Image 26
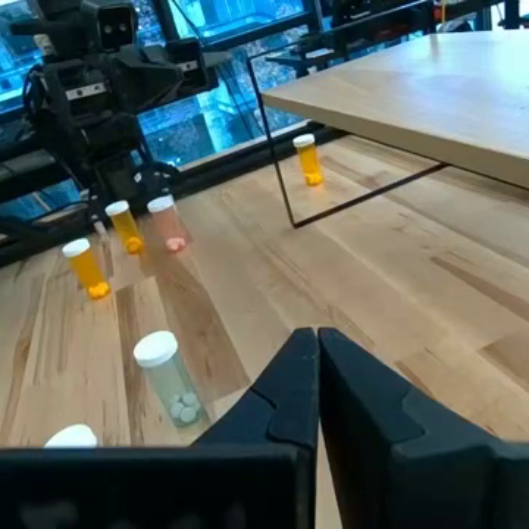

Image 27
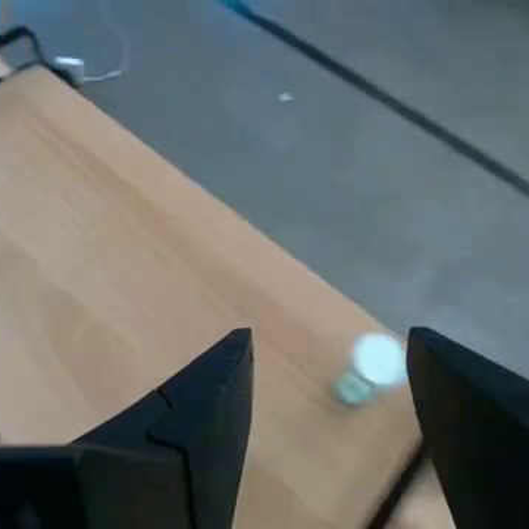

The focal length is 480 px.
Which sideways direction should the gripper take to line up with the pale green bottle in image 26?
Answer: left
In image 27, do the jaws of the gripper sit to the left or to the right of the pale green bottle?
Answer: left
